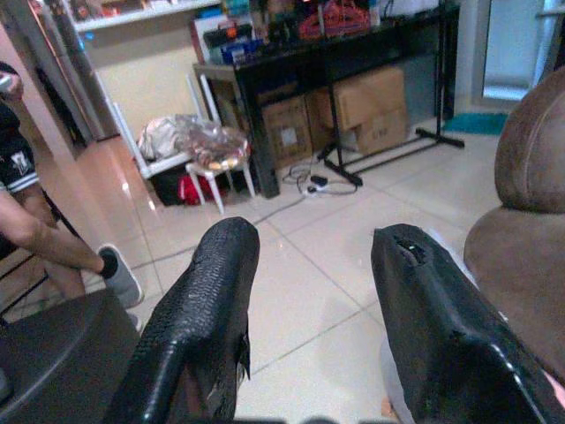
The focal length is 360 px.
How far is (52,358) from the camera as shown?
0.864 metres

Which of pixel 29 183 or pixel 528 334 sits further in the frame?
pixel 29 183

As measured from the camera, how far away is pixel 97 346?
950 millimetres

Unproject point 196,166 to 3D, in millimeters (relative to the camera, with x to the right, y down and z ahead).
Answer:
(-487, -230, 1911)

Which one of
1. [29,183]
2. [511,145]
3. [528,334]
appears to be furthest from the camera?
[29,183]

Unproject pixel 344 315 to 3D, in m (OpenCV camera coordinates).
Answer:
(0.187, 0.352, 1.205)

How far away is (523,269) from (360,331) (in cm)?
57.3

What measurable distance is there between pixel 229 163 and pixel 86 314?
1.028 m

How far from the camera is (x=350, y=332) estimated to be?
3.743 feet

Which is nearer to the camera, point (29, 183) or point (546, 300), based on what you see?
point (546, 300)

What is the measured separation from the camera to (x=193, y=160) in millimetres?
2061

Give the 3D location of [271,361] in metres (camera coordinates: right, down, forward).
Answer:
(-0.053, 0.468, 1.112)

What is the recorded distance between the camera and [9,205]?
3.380 feet

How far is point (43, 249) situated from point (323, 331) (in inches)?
35.73

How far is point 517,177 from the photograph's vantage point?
816 mm

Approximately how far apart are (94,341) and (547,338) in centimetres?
100.4

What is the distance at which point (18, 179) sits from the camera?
1.147m

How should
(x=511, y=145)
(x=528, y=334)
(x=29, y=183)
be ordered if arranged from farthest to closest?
(x=29, y=183) → (x=511, y=145) → (x=528, y=334)

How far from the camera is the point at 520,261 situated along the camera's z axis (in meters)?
0.696

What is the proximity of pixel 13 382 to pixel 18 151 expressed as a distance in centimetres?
71.1

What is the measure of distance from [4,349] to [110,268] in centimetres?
51.4

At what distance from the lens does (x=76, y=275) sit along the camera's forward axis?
1.318m

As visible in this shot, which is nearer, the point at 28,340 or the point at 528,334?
the point at 528,334
